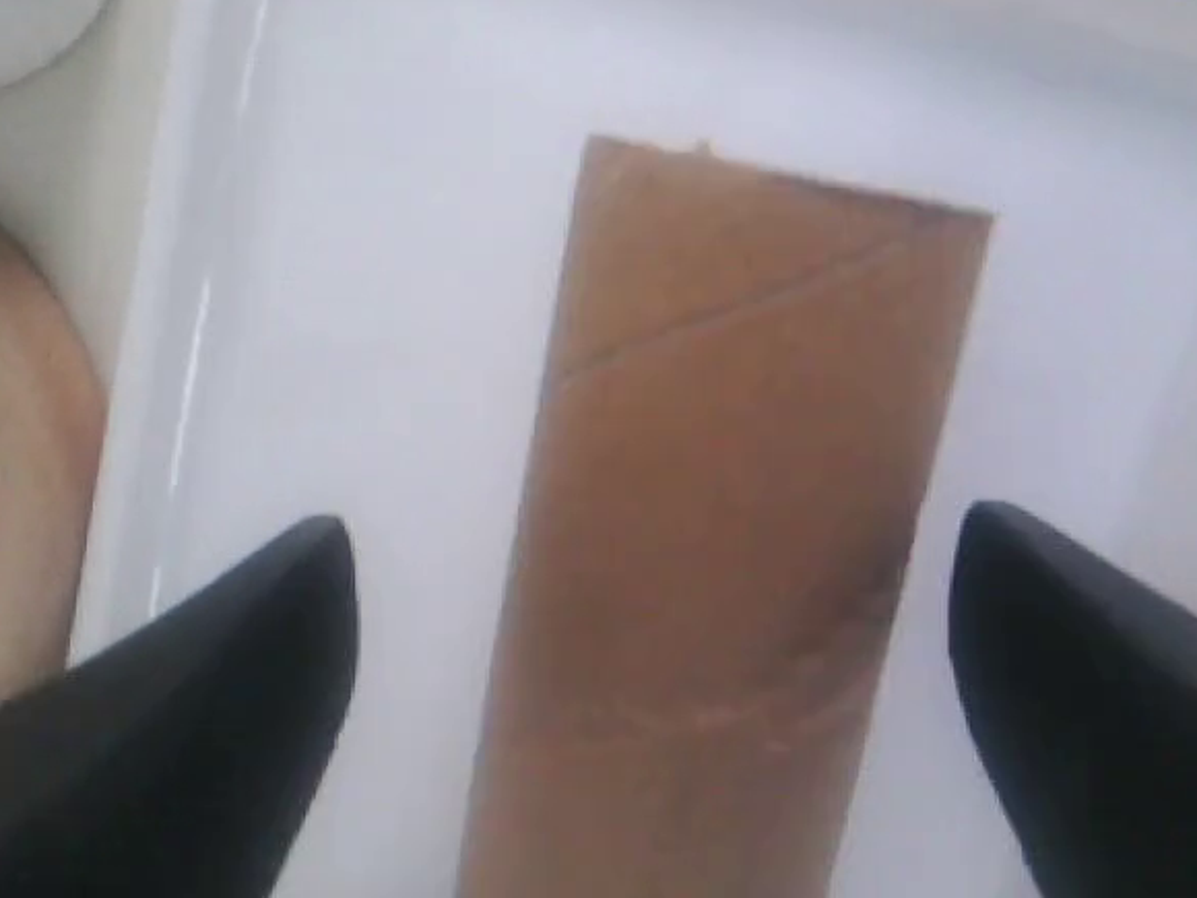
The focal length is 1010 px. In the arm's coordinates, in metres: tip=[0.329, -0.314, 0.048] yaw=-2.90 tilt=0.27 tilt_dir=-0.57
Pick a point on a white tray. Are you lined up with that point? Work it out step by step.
White tray: pixel (1092, 77)
Going straight down, the gripper lands at: (668, 627)
Offset right in the picture ≈ 0.056 m
Offset up in the picture ≈ 0.068 m
Picture right, in the arm's axes = (cos(yaw), sin(yaw)) = (cos(-2.90), sin(-2.90)) = (-0.971, -0.239)
Picture up, in the arm's axes = (-sin(yaw), cos(yaw)) = (0.239, -0.971)
Move = offset right · picture right + offset up · picture up = 0.056 · (-0.971, -0.239) + 0.068 · (0.239, -0.971) = (-0.038, -0.079) m
Goal = tip + move = (0.329, -0.314) + (-0.038, -0.079) = (0.291, -0.393) m
Length of the move = √((-0.038)² + (-0.079)²) = 0.088 m
Lined up (within 0.02 m)? 0.088 ≥ 0.02, so no
